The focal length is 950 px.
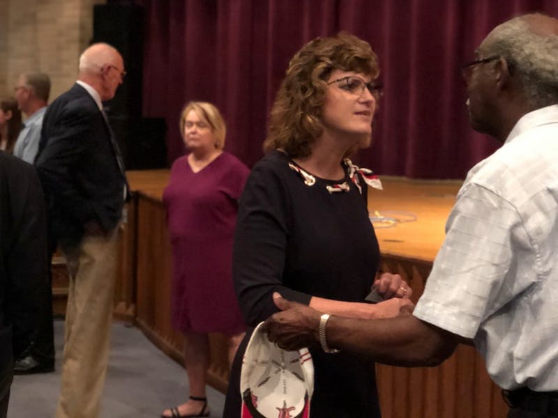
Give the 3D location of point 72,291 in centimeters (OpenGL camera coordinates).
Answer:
(-78, -31, -362)

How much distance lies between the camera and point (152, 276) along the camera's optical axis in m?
5.29

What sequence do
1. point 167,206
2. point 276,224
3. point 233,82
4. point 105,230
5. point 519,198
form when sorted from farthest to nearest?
point 233,82
point 167,206
point 105,230
point 276,224
point 519,198

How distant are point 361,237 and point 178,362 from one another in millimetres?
3114

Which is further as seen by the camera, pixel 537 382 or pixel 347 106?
pixel 347 106

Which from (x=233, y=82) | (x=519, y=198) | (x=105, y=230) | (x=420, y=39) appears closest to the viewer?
(x=519, y=198)

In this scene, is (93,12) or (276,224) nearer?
(276,224)

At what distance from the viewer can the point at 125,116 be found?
295 inches

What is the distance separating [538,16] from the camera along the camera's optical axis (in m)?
1.48

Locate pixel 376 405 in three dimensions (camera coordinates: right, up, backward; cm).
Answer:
(20, -41, -200)

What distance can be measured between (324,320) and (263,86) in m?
5.90

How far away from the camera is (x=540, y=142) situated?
4.54 feet

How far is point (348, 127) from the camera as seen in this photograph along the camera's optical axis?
6.56 feet

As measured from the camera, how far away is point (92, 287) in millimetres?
3541

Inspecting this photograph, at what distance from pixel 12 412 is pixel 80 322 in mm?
790

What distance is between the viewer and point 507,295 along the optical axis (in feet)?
4.54

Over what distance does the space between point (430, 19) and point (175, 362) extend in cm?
286

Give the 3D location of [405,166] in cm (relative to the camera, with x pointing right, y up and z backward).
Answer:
(86, 29, -650)

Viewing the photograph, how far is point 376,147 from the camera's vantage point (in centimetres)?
666

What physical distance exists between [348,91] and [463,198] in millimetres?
695

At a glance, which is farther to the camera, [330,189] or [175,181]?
[175,181]

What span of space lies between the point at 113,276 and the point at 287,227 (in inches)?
71.8

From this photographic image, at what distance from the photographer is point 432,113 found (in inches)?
248
